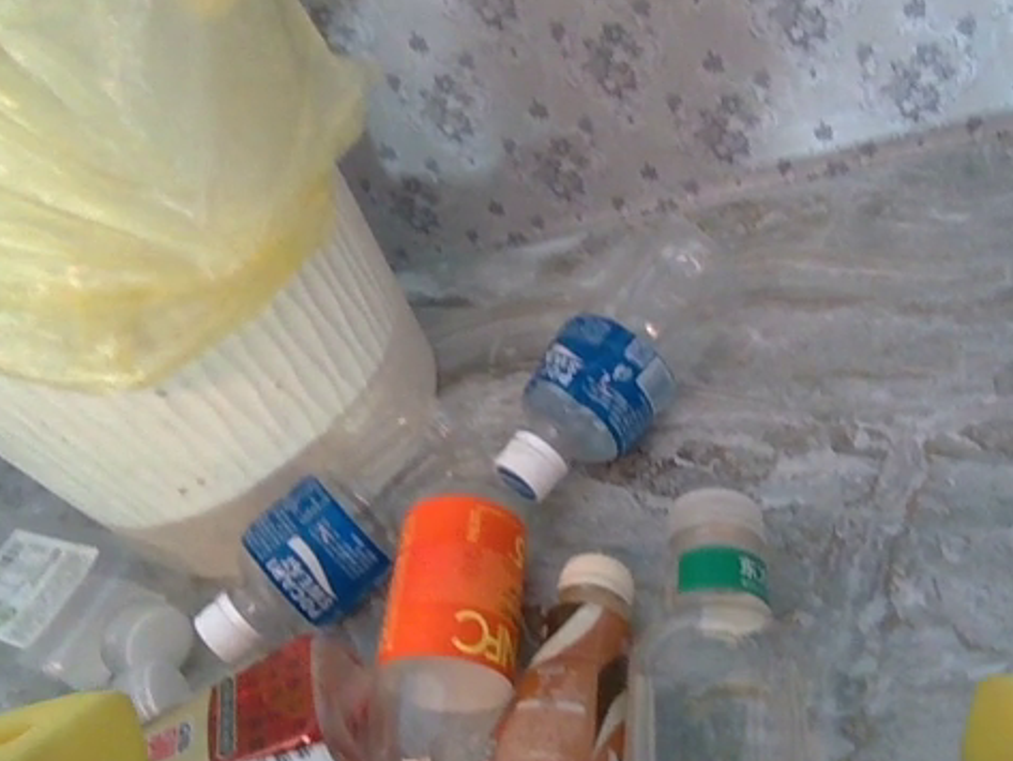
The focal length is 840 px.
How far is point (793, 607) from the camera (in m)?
0.346
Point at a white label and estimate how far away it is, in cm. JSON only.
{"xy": [20, 590], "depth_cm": 45.3}
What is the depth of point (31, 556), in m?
0.469
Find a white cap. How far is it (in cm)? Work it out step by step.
Location: (530, 461)
Opposite edges: (507, 446), (555, 486)
Size in the image = √((555 − 507)² + (486 − 446)²) = 62 px
Real size ≈ 3.0 cm
Distance from the camera = focal length × real size ÷ size in the image = 840 × 3.0 ÷ 62 = 40.6 cm
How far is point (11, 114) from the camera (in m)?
0.273
